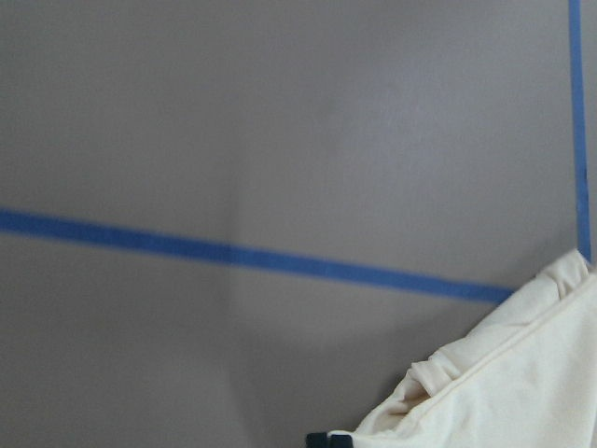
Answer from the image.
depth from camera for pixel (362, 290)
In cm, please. Depth: 22.9 cm.
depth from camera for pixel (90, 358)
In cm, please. Depth: 19.4 cm.
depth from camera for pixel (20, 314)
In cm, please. Depth: 19.1 cm.
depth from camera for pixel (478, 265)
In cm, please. Depth: 24.9 cm.
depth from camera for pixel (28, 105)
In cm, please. Depth: 20.8 cm.
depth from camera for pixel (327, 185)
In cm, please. Depth: 23.7 cm.
